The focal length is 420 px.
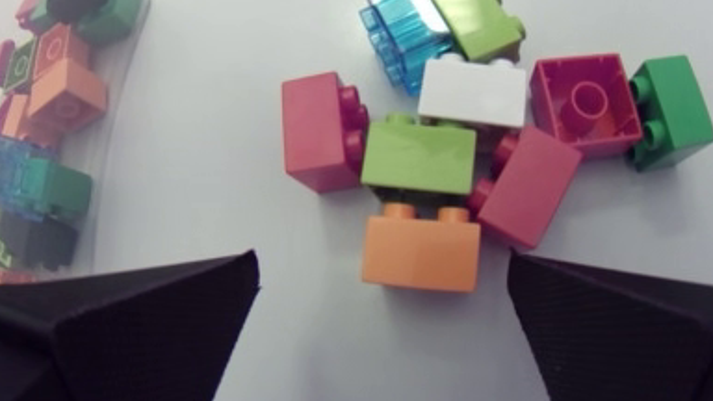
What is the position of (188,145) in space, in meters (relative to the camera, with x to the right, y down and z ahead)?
(-0.074, -0.023, 0.174)

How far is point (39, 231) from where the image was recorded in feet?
0.464

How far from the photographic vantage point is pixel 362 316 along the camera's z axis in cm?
14.5

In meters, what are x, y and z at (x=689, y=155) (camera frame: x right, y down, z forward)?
(0.116, -0.013, 0.113)

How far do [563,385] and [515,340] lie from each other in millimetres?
55

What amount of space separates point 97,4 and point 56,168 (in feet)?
0.263

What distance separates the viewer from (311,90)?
0.130m

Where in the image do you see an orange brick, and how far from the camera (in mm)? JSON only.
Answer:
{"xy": [418, 245], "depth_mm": 114}

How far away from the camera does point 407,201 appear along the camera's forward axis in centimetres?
13.2

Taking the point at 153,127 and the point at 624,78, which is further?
the point at 153,127

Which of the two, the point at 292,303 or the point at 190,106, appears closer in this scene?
the point at 292,303

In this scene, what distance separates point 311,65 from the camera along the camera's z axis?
167 mm

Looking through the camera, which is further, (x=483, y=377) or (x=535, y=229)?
(x=483, y=377)

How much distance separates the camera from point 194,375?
0.239 ft

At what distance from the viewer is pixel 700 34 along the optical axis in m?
0.130

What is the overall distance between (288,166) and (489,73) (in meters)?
0.067

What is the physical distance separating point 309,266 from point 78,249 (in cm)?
11.4

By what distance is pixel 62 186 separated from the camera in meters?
0.155
